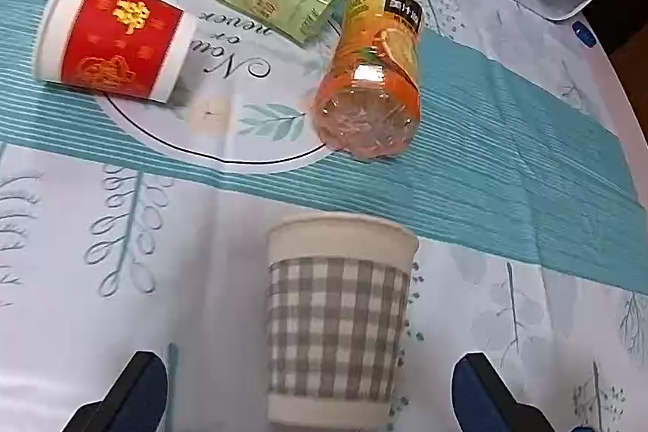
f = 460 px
1. Suppose an object were set at the exact midpoint of the red cup at (105,35) and the grey-and-white checked paper cup at (337,268). Would it show up left of the red cup at (105,35) in the image?
no
2. Suppose the picture is rotated 270 degrees counterclockwise. Is the red cup at (105,35) then in the bottom or top half?
top
